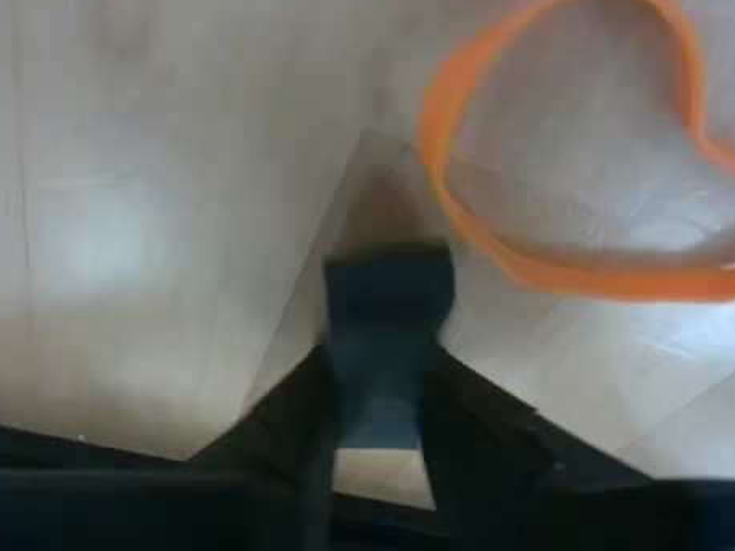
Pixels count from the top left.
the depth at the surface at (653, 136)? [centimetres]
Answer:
Its depth is about 7.6 cm.
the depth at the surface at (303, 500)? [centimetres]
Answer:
The surface at (303, 500) sits about 6.0 cm away.
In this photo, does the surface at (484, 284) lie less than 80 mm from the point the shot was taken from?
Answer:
No.
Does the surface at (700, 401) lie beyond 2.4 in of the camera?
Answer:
Yes.
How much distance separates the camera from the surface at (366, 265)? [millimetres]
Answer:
That's 84 mm.
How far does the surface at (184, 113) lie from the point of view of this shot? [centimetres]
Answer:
7.2 cm, roughly.
